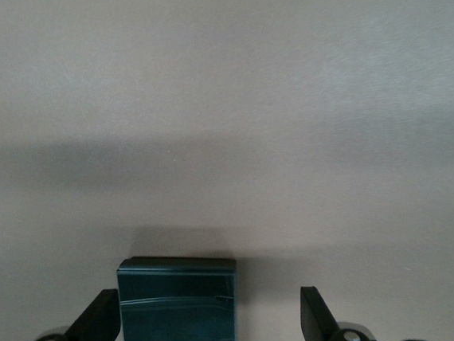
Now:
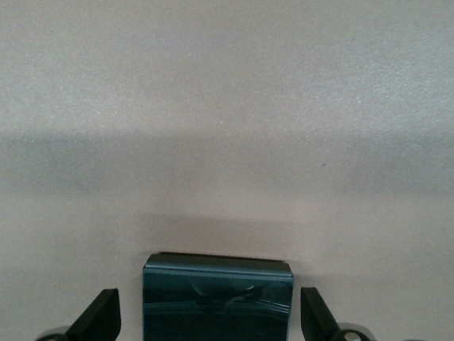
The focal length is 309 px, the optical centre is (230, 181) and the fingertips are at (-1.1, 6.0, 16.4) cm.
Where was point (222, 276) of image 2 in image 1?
[182, 275]
